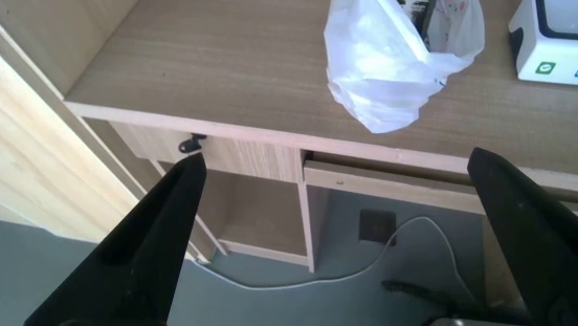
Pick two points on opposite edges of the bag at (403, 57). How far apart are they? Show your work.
Actual size ≈ 16.4 cm
Edge pixels: (328, 57), (473, 57)
Size in the image = 473 − 328 = 145 px
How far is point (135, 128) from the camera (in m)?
0.510
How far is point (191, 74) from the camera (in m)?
0.479
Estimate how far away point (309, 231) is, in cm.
76.8
